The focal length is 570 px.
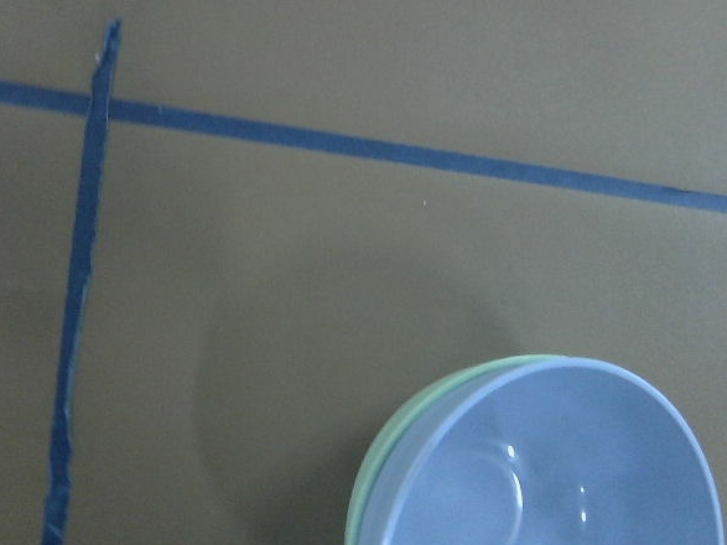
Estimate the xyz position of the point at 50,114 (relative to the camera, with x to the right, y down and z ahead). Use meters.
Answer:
(-0.139, -0.070, 0.251)

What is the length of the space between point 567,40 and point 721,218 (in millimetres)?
133

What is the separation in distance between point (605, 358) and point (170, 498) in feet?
0.74

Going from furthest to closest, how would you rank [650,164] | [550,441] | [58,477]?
1. [650,164]
2. [550,441]
3. [58,477]

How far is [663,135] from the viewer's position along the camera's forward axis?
32.2cm

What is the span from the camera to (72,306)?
0.25 metres

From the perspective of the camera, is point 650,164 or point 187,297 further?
point 650,164

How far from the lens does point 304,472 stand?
26.7 centimetres

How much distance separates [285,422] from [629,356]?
185 millimetres

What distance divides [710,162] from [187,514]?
1.087ft

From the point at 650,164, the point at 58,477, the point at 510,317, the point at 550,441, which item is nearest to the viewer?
the point at 58,477

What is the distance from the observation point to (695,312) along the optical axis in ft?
1.05

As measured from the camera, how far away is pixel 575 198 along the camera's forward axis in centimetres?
30.7

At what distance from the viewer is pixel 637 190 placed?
1.039ft

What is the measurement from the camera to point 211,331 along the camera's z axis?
261 mm

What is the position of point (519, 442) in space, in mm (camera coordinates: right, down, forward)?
(72, 79, 268)

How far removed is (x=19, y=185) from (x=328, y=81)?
0.15m

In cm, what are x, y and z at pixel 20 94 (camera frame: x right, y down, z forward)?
(-15.1, -7.8, 24.8)

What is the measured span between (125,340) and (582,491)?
22.0cm

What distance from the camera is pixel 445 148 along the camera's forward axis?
292 mm

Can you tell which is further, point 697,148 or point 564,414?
point 697,148

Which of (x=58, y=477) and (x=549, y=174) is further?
(x=549, y=174)

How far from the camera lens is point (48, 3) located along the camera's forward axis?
254 mm
